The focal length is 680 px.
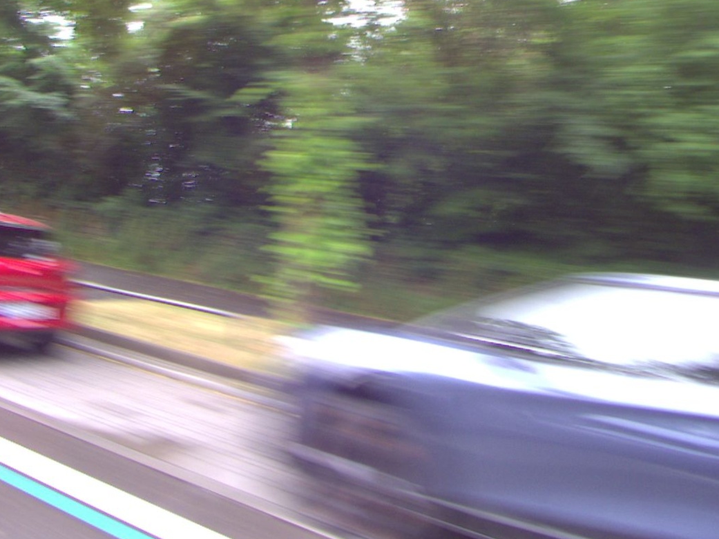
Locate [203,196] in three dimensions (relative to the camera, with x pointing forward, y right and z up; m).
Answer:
(16.98, -3.92, 1.77)

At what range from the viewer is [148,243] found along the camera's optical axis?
1650cm

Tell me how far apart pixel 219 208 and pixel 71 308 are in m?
10.3

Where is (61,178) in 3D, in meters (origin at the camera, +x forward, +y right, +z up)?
(21.20, -9.40, 2.77)

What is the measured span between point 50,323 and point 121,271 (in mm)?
8560

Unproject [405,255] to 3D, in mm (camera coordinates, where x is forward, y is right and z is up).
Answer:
(13221, 880, 278)

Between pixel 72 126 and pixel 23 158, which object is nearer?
pixel 72 126

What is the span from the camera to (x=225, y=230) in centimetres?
1561

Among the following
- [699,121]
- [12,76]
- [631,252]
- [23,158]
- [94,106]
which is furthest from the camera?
[23,158]

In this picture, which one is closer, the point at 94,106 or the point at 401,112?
the point at 401,112

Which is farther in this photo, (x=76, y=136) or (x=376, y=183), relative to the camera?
(x=76, y=136)

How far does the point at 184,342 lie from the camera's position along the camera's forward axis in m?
7.72

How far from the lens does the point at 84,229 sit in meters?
18.1

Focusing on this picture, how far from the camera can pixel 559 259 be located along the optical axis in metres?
12.4

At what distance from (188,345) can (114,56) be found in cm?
1094

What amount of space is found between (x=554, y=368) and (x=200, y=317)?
6.99 m

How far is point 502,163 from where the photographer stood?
12.7 meters

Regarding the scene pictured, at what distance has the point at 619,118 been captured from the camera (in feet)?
37.2

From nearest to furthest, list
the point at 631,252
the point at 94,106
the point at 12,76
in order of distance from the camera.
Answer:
1. the point at 631,252
2. the point at 94,106
3. the point at 12,76

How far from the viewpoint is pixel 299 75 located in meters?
7.77

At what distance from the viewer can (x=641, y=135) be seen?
11193mm

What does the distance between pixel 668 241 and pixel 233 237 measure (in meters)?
9.08

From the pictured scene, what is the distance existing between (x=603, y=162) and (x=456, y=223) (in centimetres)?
348
